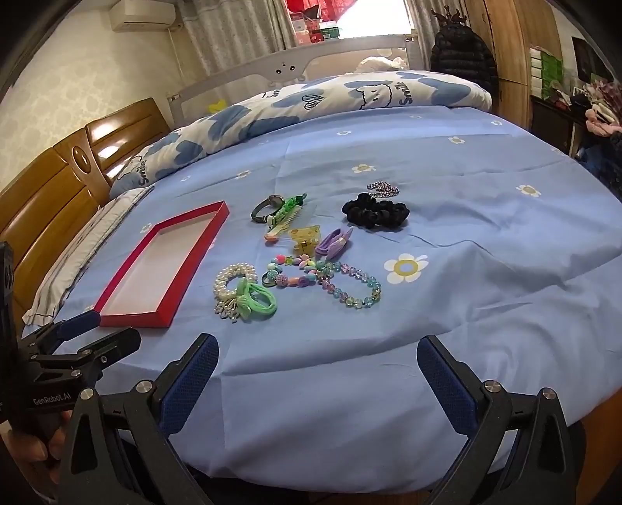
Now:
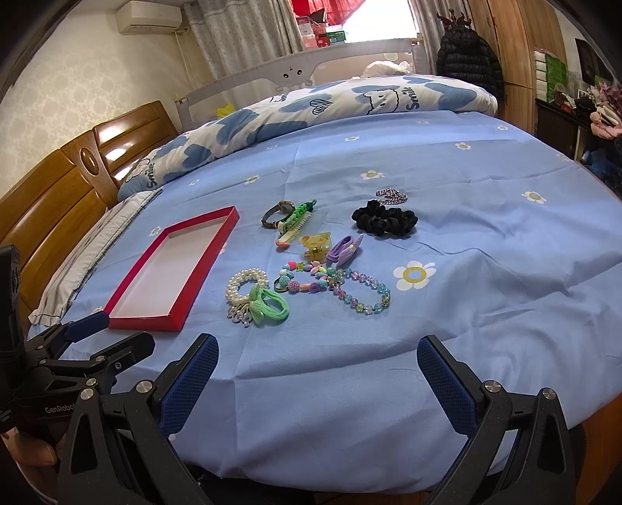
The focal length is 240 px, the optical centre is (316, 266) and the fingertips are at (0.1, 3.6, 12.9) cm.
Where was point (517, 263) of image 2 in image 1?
[512, 256]
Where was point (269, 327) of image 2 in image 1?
[256, 322]
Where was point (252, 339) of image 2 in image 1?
[239, 335]
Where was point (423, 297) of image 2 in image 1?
[414, 290]
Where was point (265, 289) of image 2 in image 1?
[253, 284]
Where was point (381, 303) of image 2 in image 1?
[371, 297]
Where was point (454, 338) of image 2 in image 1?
[448, 332]
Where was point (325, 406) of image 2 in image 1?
[314, 404]
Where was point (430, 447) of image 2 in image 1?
[425, 446]
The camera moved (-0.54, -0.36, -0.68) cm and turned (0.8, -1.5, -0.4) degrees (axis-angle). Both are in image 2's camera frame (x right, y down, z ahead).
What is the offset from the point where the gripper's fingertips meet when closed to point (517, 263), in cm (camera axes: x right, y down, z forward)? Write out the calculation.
In image 1: (512, 256)
Lens distortion: too large to triangulate
Depth by eye ~ 19.2 cm
Right of the camera ~ 21.8 cm
Down from the camera ~ -0.3 cm
From the fingertips = (right, down, depth) - fingertips = (21.8, -0.3, 19.2) - (0.1, 3.6, 12.9) = (21.7, -3.9, 6.3) cm
Between the fingers? no
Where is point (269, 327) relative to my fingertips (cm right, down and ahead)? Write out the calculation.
In image 1: (256, 322)
Lens distortion: small
Corrected for the turn = (256, 322) rotated by (-0.8, 1.5, 0.4) degrees = (262, 325)
Parallax in x = 262 - 269 = -7 px, too small to triangulate
Depth by eye ~ 23.7 cm
Right of the camera ~ -4.8 cm
Down from the camera ~ 6.2 cm
From the fingertips = (right, down, depth) - fingertips = (-4.8, 6.2, 23.7) - (0.1, 3.6, 12.9) = (-4.9, 2.6, 10.8) cm
Between the fingers? no
